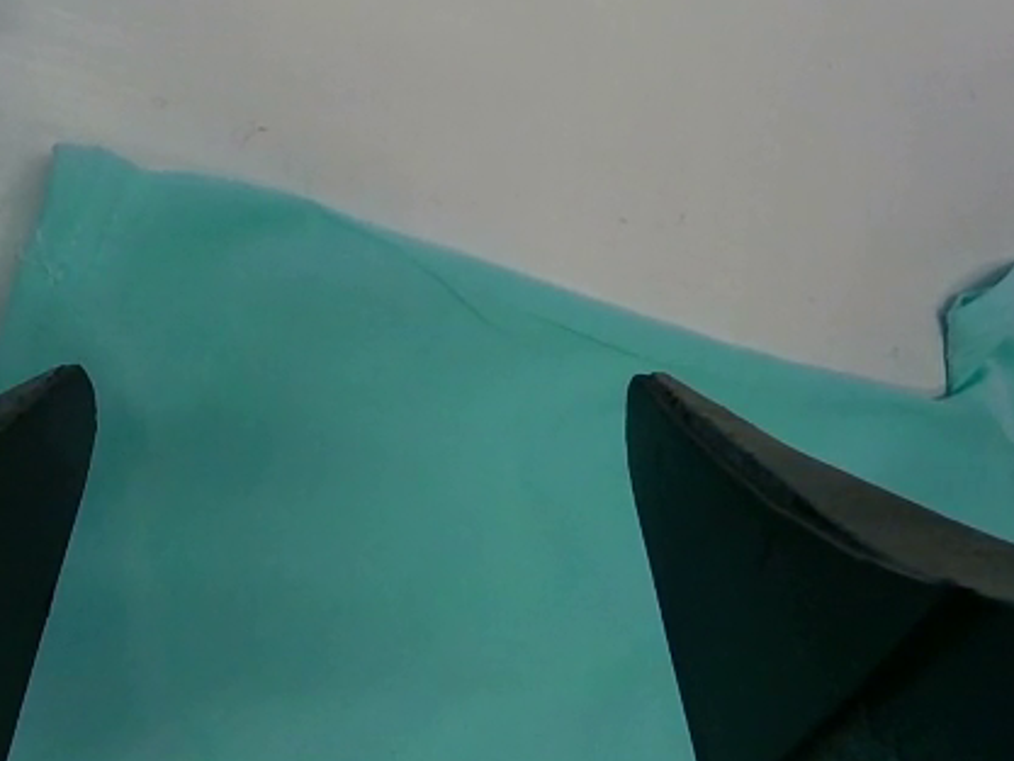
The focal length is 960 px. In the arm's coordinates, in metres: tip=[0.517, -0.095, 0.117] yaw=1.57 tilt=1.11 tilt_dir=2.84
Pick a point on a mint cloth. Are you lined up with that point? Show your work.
Mint cloth: pixel (358, 613)
Where the gripper would land, going straight down: (173, 396)
Gap right in the image ≈ 0.052 m
Gap up in the image ≈ -0.055 m
Image right, in the arm's axes = (cos(yaw), sin(yaw)) = (cos(1.57), sin(1.57)) = (0.001, 1.000)
Image up, in the arm's axes = (-sin(yaw), cos(yaw)) = (-1.000, 0.001)
Move = gap right * image right + gap up * image up = 0.052 * (0.001, 1.000) + (-0.055) * (-1.000, 0.001) = (0.055, 0.052) m
Target = tip + move = (0.517, -0.095) + (0.055, 0.052) = (0.572, -0.043) m
Distance to move = sqrt(0.055^2 + 0.052^2) = 0.076 m
Lined up (within 0.02 m)? 0.076 >= 0.02, so no
